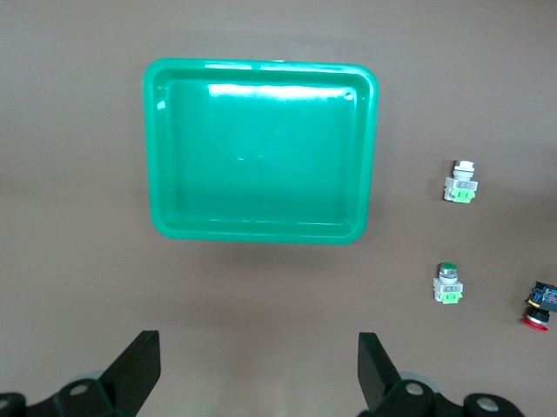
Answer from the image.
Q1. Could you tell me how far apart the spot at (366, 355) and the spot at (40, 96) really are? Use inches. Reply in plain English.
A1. They're about 23.1 inches apart.

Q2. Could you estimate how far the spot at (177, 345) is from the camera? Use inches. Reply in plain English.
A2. That's 24.4 inches.

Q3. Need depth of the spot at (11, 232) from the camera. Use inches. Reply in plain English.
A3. Somewhere near 22.2 inches.

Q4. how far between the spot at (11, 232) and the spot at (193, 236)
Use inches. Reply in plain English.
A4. My estimate is 12.6 inches.

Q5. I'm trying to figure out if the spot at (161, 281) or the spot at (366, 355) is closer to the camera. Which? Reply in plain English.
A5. The spot at (366, 355) is closer.

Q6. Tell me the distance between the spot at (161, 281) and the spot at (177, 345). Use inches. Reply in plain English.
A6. My estimate is 5.2 inches.

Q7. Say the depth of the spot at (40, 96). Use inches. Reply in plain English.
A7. That's 19.7 inches.

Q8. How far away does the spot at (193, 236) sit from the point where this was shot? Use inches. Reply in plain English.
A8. 20.9 inches or so.

